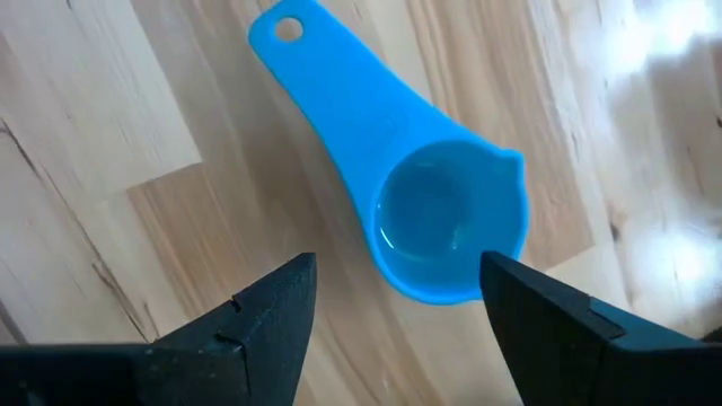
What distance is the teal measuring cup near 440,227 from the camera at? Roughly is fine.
about 7 inches
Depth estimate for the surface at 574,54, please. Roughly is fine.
about 7 inches
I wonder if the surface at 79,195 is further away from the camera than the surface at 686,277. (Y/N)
N
